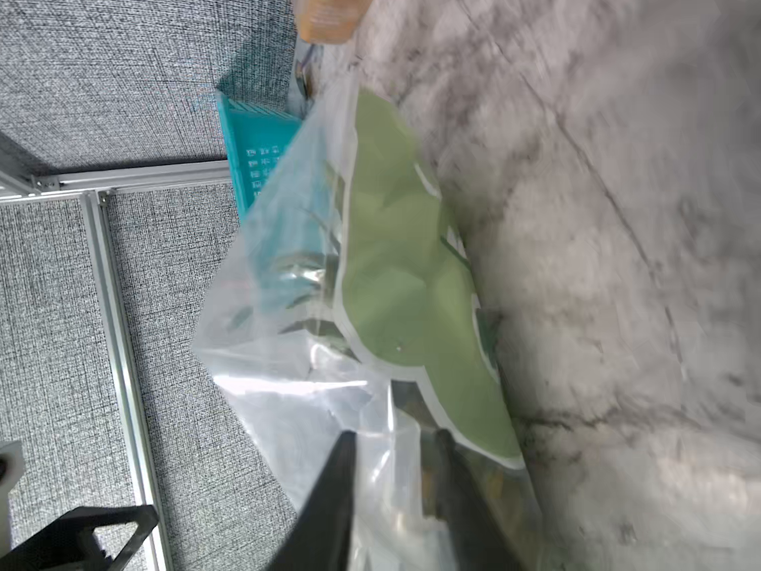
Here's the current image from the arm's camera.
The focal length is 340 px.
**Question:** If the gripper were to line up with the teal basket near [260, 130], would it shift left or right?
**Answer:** Left.

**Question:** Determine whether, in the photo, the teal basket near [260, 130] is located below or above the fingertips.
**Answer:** Above.

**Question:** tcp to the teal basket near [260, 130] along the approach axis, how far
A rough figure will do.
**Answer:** ~0.32 metres.

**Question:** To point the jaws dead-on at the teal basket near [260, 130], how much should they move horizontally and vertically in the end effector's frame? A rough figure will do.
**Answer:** Left: 0.15 metres; up: 0.04 metres.

